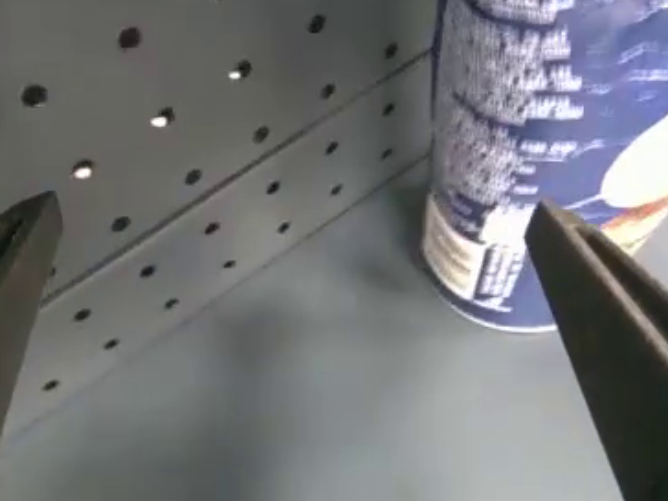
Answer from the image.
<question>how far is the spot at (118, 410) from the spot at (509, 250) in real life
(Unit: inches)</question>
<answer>5.4 in</answer>
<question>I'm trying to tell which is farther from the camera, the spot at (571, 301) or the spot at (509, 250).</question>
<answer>the spot at (509, 250)</answer>
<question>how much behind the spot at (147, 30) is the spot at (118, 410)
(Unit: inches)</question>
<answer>2.5 in</answer>
